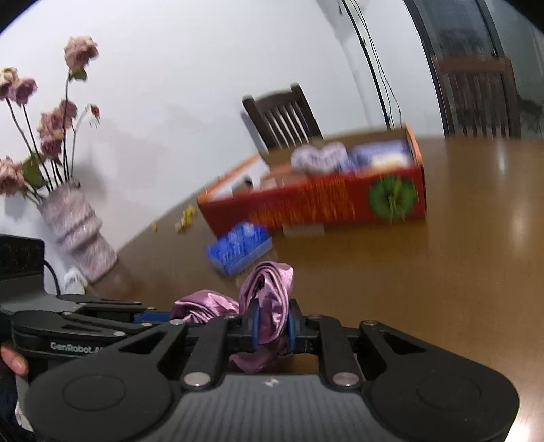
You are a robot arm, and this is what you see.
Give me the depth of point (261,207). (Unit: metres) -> 0.338m
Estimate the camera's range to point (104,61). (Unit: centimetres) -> 48.2cm
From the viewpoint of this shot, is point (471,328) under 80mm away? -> Nope
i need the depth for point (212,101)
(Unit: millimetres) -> 792mm
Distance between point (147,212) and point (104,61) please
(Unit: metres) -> 0.519m
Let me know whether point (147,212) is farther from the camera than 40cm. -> Yep
